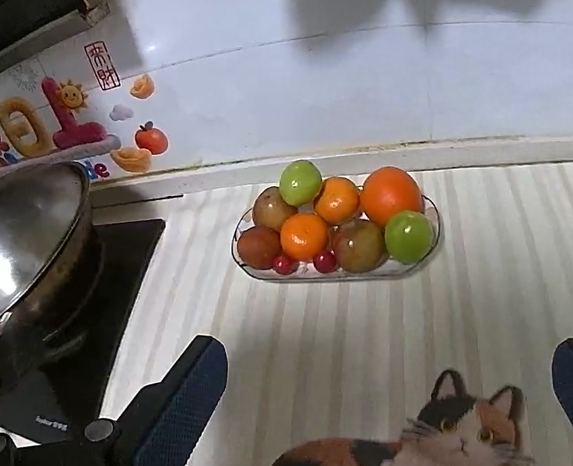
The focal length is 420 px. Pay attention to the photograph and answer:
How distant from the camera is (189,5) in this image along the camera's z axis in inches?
19.39

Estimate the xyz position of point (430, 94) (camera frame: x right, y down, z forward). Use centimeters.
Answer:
(19.2, -19.2, 53.8)

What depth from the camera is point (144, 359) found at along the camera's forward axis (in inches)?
20.69

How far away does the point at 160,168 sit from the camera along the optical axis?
722mm

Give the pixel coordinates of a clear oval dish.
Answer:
(254, 268)

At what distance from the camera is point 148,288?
23.95 inches

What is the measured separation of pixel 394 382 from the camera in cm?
41.8

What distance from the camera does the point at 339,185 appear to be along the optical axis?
0.55 metres

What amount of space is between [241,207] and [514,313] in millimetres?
430

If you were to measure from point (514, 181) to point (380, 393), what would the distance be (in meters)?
0.37

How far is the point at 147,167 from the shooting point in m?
0.72

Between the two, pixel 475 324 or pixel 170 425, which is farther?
pixel 475 324

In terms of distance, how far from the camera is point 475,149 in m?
0.58

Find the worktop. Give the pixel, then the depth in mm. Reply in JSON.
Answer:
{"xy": [529, 278], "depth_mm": 446}

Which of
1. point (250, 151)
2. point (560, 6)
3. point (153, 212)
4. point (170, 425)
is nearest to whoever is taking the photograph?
point (170, 425)

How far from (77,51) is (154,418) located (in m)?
0.65

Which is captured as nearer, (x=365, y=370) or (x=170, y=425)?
(x=170, y=425)

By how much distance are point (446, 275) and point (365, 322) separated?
0.379 feet

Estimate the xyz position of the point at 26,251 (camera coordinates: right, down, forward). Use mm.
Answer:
(-346, 25, 480)
